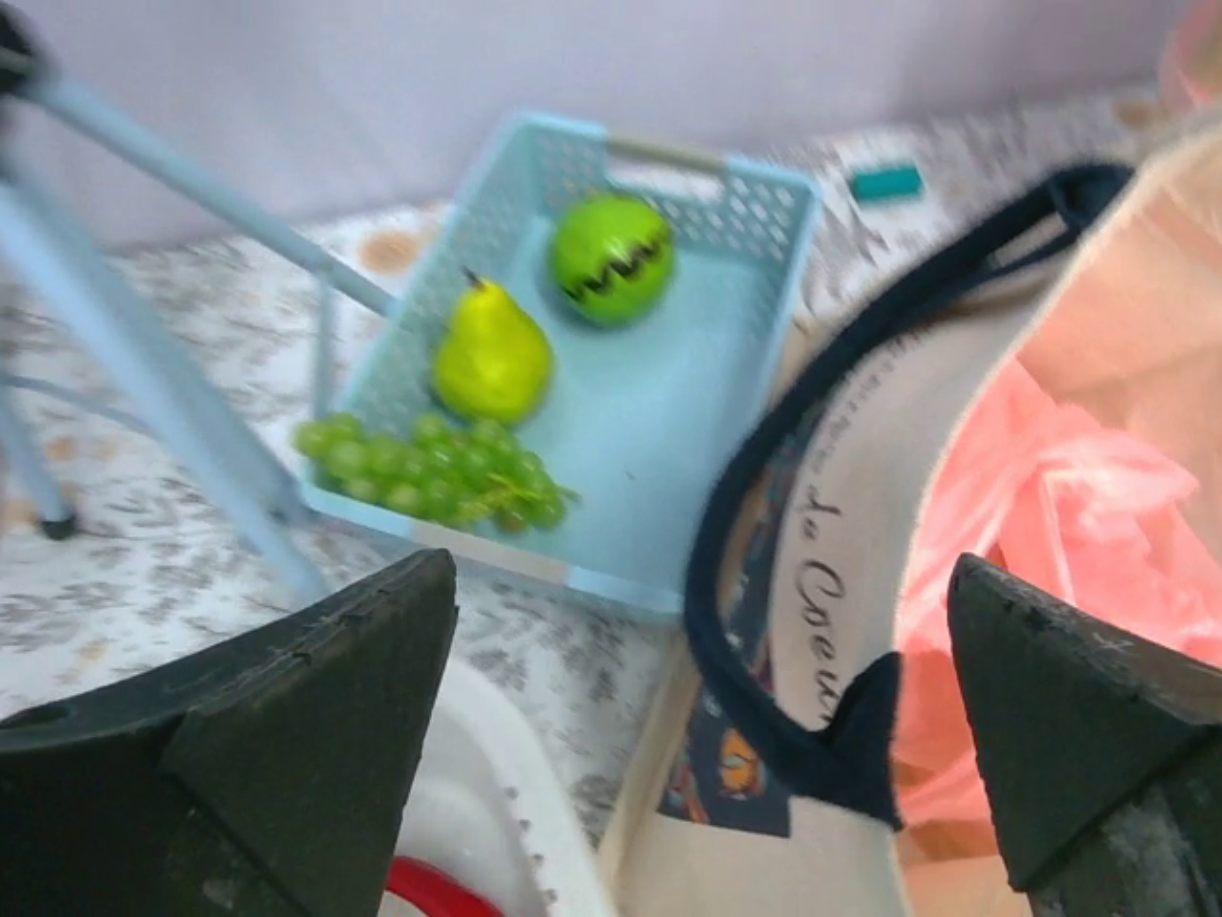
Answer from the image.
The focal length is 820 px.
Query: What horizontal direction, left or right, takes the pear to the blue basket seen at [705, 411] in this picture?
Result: right
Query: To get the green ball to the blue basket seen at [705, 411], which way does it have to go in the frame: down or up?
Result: down
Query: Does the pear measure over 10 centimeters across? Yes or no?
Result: No
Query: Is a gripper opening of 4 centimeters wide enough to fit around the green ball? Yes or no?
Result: No
